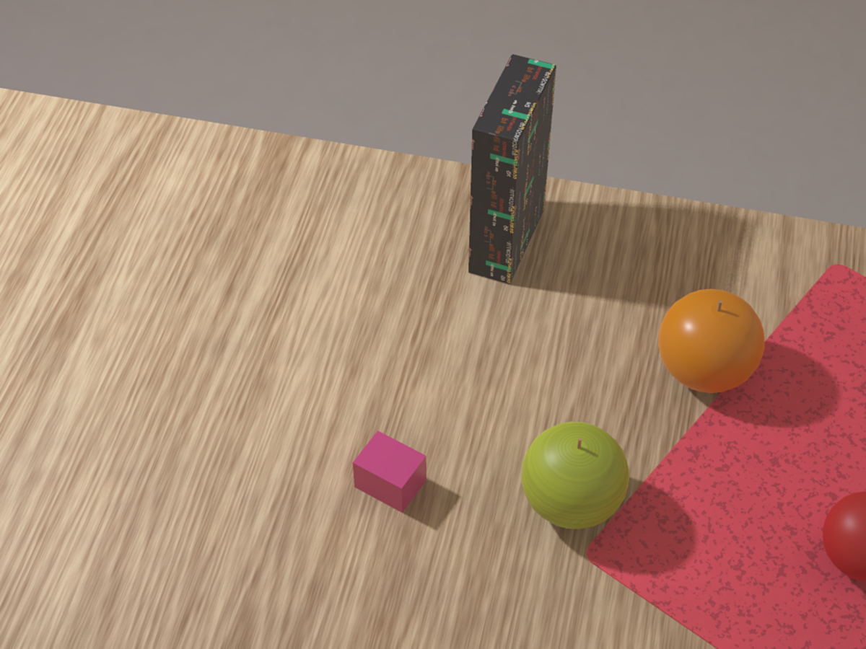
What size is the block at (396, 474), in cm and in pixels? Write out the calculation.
Physical size ≈ 5.1 cm
Endpoints: (359, 454), (420, 487)
Size in pixels = sqrt((420 - 359)^2 + (487 - 454)^2) = 69 px
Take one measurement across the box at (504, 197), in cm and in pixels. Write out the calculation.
Physical size ≈ 18.6 cm
Endpoints: (498, 280), (517, 55)
Size in pixels = sqrt((517 - 498)^2 + (280 - 55)^2) = 226 px
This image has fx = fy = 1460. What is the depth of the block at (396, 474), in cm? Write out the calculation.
Depth = focal length * physical size / size in pixels = 1460 * 5.1 / 69 = 107.9 cm
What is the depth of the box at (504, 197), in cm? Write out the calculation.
Depth = focal length * physical size / size in pixels = 1460 * 18.6 / 226 = 120.2 cm
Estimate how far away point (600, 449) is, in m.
1.019
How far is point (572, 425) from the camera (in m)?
1.036
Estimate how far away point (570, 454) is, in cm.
101.5
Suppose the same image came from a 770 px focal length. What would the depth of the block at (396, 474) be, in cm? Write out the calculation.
Depth = focal length * physical size / size in pixels = 770 * 5.1 / 69 = 56.9 cm
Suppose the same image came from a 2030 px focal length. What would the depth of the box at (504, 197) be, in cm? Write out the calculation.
Depth = focal length * physical size / size in pixels = 2030 * 18.6 / 226 = 167.1 cm
